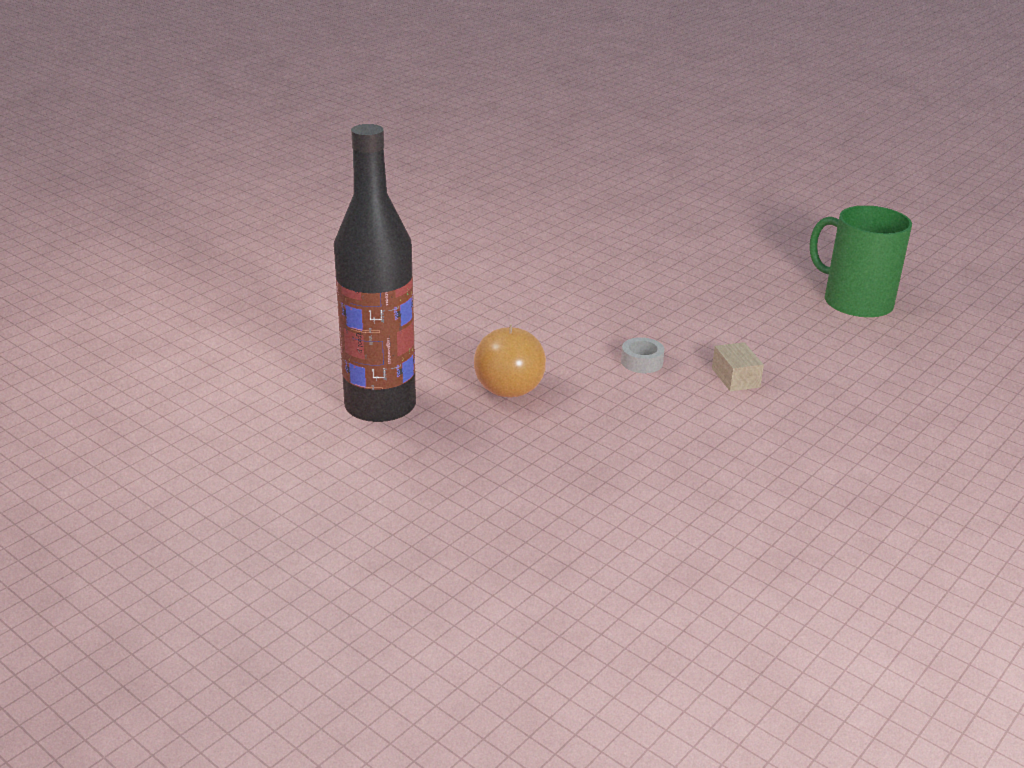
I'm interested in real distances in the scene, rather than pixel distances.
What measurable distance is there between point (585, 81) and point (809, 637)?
4.792 ft

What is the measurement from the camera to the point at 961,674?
0.923 meters

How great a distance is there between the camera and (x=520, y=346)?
1.214m

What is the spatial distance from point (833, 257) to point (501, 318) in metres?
0.413

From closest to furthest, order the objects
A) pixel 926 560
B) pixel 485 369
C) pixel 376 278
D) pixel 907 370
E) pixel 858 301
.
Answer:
pixel 926 560 < pixel 376 278 < pixel 485 369 < pixel 907 370 < pixel 858 301

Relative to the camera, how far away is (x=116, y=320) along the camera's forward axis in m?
1.378

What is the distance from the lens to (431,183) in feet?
5.751

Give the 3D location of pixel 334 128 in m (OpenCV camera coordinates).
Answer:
(-0.296, -0.426, 1.946)

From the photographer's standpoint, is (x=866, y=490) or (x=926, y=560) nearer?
(x=926, y=560)

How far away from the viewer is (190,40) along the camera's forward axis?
7.751 ft

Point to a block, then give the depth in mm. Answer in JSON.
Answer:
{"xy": [737, 366], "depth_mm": 1260}

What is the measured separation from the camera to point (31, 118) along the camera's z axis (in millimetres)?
1957

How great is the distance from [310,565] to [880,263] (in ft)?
2.544

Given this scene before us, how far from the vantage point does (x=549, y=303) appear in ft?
4.712

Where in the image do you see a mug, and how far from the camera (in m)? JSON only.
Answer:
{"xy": [864, 259], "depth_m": 1.385}

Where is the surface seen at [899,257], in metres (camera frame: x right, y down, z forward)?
(0.462, -0.151, 1.389)

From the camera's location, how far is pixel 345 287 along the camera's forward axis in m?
1.136

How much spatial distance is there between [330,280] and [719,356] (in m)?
0.506

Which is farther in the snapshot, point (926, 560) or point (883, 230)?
point (883, 230)
